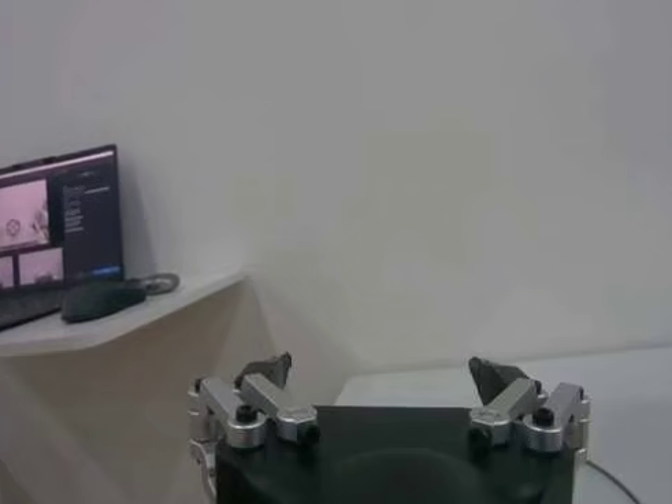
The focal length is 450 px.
How far away from the viewer does the surface at [482, 147] sit? In mm, please. Answer: 678 millimetres
How far away from the viewer does the surface at [25, 395] sit? In mm, please. Answer: 1027 millimetres
How far away from the viewer does the surface at [501, 223] sit? In mm, please. Answer: 683 millimetres
How far away from the viewer does the surface at [429, 345] sit? In mm, please. Answer: 742 millimetres
How far away from the viewer does the surface at [95, 89] sit? In mm, please. Answer: 868 millimetres
How far away from the viewer does the surface at [207, 254] sit? In mm, please. Answer: 843 millimetres
Next, the distance between the surface at [25, 395] and the surface at [207, 254]. In mm, please. Answer: 575 millimetres
How far away does the surface at [388, 297] sit from the point where this was shot? In mm, please. Answer: 752 millimetres
